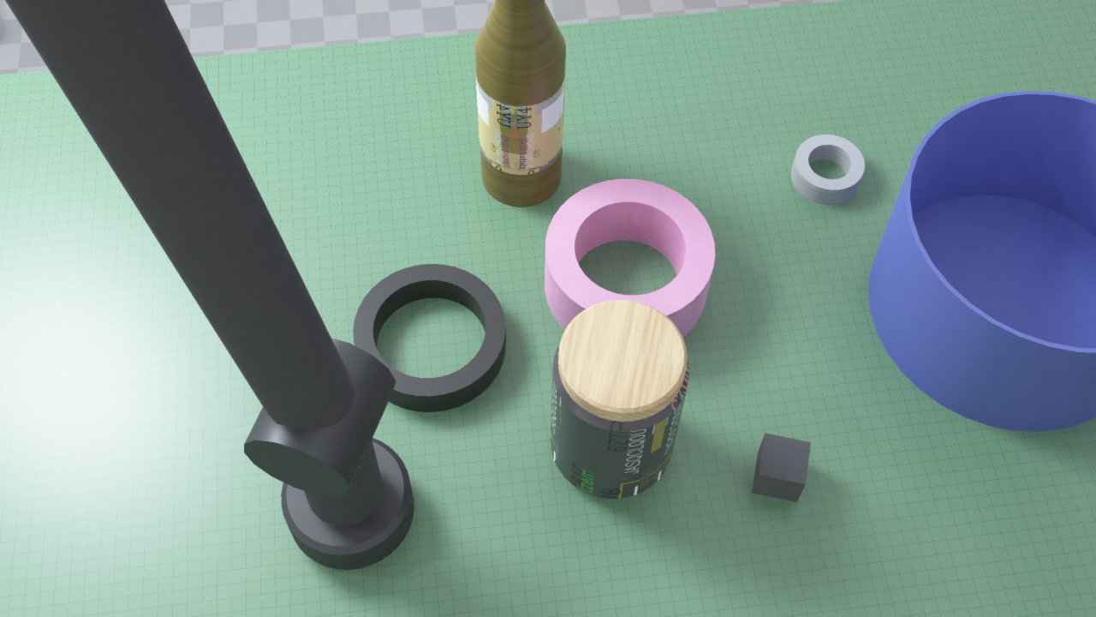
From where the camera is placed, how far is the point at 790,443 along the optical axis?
2.661 ft

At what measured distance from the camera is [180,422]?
2.774ft

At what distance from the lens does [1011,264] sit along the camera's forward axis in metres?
0.913

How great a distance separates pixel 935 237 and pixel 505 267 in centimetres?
31.3

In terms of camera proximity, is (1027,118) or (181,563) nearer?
(181,563)

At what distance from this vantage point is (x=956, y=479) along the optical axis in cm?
83.2

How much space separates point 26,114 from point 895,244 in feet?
2.141

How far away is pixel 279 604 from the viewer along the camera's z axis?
784 mm

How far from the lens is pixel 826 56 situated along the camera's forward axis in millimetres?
1016

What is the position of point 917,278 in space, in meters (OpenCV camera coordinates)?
(0.232, -0.019, 0.800)

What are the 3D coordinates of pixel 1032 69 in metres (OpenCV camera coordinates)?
(0.385, -0.190, 1.011)

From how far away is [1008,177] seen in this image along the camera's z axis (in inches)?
36.41

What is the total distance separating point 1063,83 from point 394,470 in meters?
0.612

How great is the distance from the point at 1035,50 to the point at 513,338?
495 mm

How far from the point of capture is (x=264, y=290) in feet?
1.840

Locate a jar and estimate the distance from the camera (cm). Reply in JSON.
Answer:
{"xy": [617, 398], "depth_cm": 71.7}

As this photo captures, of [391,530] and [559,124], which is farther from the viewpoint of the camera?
[559,124]

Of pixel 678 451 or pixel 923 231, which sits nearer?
pixel 678 451
